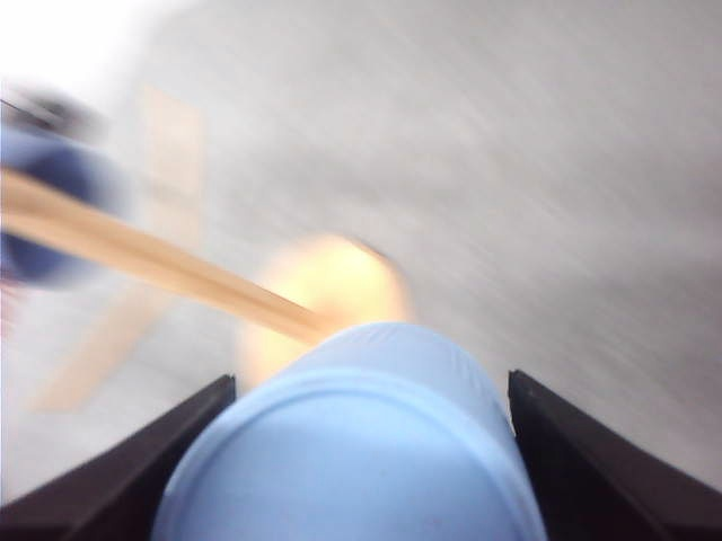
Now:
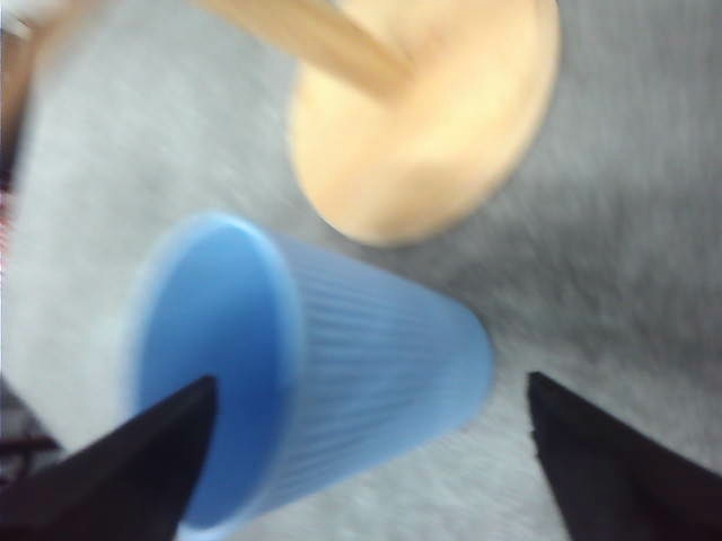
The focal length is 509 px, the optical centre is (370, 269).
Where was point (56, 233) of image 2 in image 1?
[44, 329]
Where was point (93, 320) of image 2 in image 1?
[61, 418]
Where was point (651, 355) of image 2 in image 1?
out of view
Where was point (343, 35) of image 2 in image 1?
[282, 319]
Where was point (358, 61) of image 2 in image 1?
[289, 330]
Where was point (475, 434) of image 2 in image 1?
out of view
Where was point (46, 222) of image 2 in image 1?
[37, 315]
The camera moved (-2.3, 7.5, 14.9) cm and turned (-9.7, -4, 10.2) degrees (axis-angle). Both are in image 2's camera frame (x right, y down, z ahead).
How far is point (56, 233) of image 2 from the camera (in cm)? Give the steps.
Match in image 1: (44, 329)
Lens distortion: small
Corrected for the turn = (44, 329) rotated by (9.7, 4, -10.2) degrees = (103, 293)
Disparity in y = 293 - 233 = 60 px
Pixels from centre = 293 - 269 = 24 px
Depth = (focal length × move down - pixels from centre × move ahead) / disparity = (509 × 7.5 - 24 × 14.9) / 60 = (3817.5 - 357.6) / 60 = 3459.9 / 60 = 57.7 cm
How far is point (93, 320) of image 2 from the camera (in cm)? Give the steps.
Match in image 1: (61, 418)
Lens distortion: small
Corrected for the turn = (61, 418) rotated by (9.7, 4, -10.2) degrees = (140, 370)
Disparity in y = 370 - 320 = 50 px
Pixels from centre = 370 - 269 = 101 px
Depth = (focal length × move down - pixels from centre × move ahead) / disparity = (509 × 7.5 - 101 × 14.9) / 50 = (3817.5 - 1504.9) / 50 = 2312.6 / 50 = 46.3 cm
